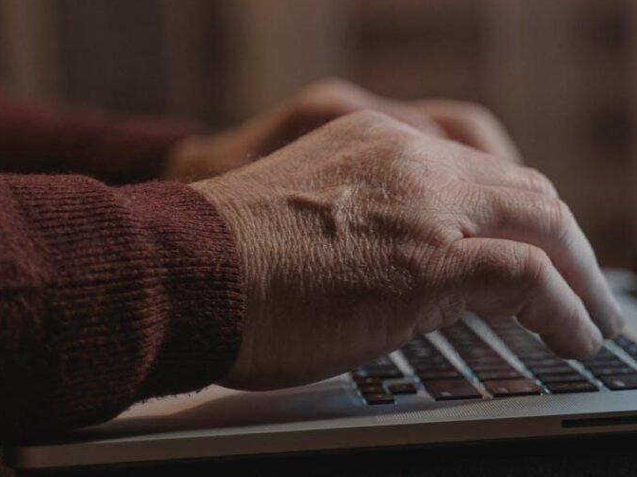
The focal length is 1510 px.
Query: camera to the laptop keyboard at (508, 372) distance pls
Roughly is fine. Use a full sentence.
Result: From where the picture was taken, the laptop keyboard at (508, 372) is about 46 centimeters away.
Query: Depth to the ribbed knit cuff at (134, 289), please. Roughly is fine. Use a full sentence.
Result: Measured from the camera, the ribbed knit cuff at (134, 289) is 40 centimeters away.
Query: Distance of the keyboard key at (512, 388) from the lens? Roughly is fine. Use a full sentence.
Result: By my estimate, the keyboard key at (512, 388) is 44 centimeters from the camera.
Query: What is the range offset of the spot at pixel (330, 163) behind the spot at pixel (106, 237)? Roughly is fine. Use a full sentence.
Result: The extra depth of the spot at pixel (330, 163) over the spot at pixel (106, 237) is 6 centimeters.
Query: Tell me the distance between the camera and the spot at pixel (226, 317). Roughly is fine. Use a full sentence.
Result: The picture puts the spot at pixel (226, 317) at a depth of 41 centimeters.
Query: Let me know the depth of the spot at pixel (230, 370). Roughly is fine. Use a full sentence.
Result: Measured from the camera, the spot at pixel (230, 370) is 42 centimeters away.
